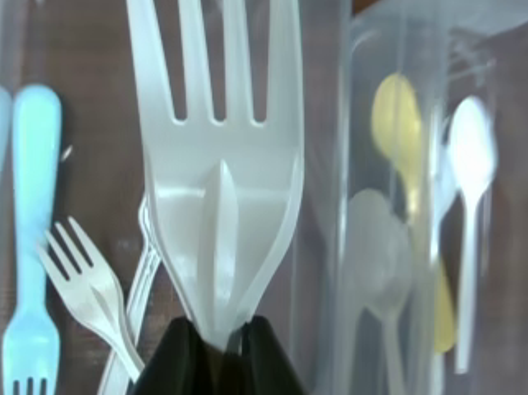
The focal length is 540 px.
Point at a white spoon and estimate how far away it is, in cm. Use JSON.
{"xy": [474, 148], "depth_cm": 32.9}
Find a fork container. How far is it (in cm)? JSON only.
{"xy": [43, 12], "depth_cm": 26.3}
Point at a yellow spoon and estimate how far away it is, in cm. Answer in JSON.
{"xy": [397, 127], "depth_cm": 31.0}
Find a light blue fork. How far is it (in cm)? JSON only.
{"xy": [32, 334], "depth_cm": 24.8}
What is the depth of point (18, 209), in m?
0.251
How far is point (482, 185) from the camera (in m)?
0.336
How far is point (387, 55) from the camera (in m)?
0.316
